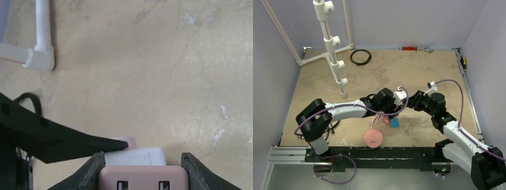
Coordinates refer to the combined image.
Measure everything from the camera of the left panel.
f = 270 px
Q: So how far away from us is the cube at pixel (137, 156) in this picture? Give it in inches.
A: 9.0
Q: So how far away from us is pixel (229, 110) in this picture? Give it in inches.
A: 9.3
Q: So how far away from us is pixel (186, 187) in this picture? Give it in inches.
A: 4.2
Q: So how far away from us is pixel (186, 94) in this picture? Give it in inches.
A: 10.8
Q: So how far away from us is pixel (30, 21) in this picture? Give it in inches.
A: 24.7
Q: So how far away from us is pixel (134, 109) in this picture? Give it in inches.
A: 12.9
